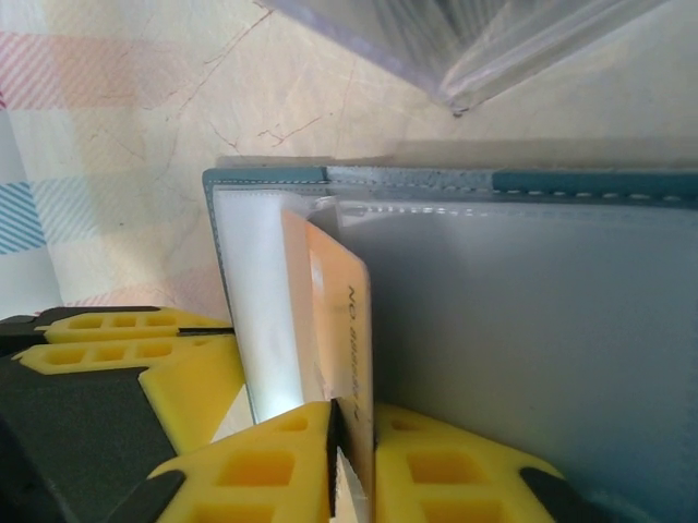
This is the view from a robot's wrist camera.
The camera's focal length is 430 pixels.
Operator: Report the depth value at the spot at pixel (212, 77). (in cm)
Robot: 12.7 cm.
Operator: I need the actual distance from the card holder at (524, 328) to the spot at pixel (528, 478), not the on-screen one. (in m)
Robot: 0.023 m.
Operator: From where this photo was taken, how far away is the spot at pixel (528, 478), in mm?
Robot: 60 mm.
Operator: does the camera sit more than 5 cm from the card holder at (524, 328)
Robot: Yes.
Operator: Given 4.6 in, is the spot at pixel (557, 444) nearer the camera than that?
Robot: Yes.
